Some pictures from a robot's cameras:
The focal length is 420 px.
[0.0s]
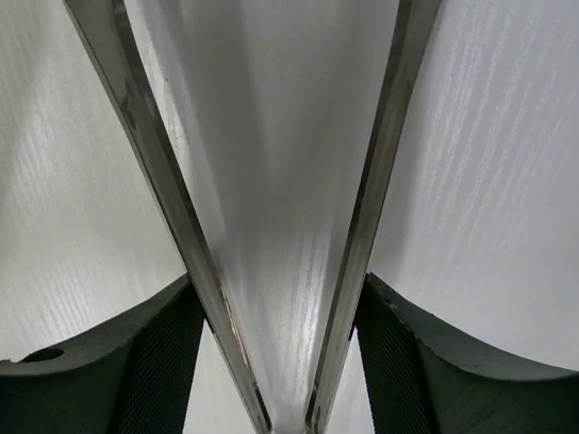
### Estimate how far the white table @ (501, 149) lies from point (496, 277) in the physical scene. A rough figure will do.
5 centimetres.

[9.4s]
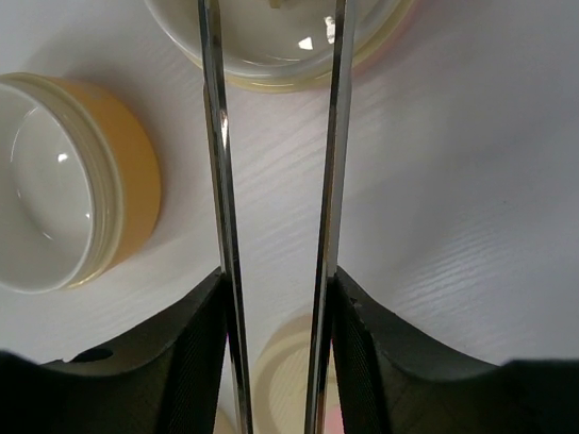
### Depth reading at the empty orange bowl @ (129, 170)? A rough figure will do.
21 centimetres.

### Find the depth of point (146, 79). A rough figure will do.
23 centimetres.

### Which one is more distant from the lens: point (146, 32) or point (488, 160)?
Point (146, 32).

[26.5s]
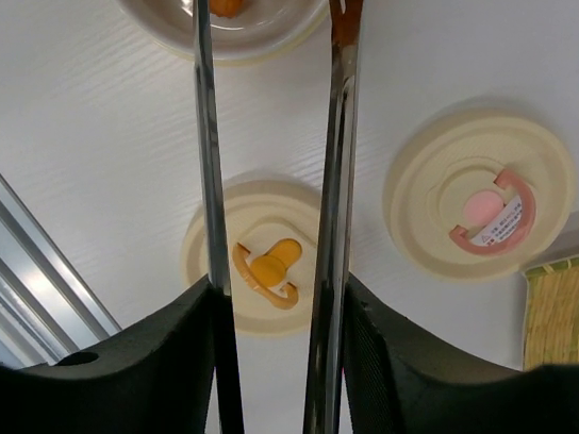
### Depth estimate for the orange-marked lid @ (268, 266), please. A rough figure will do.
28 centimetres.

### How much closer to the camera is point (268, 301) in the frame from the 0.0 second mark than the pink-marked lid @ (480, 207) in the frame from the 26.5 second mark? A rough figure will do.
10 centimetres.

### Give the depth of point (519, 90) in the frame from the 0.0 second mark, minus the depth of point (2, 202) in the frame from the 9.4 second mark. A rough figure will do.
-14 centimetres.

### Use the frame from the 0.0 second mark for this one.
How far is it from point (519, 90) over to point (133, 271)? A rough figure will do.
13 centimetres.

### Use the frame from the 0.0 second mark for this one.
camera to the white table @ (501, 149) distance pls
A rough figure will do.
12 centimetres.

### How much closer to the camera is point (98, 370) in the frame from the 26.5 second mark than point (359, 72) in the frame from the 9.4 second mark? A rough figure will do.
13 centimetres.

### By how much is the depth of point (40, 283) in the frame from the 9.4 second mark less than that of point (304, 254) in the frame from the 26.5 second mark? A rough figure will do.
6 centimetres.

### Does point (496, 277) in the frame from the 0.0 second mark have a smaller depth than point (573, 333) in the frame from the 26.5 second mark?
Yep.

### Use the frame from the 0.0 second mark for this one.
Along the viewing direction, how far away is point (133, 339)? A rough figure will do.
8 centimetres.

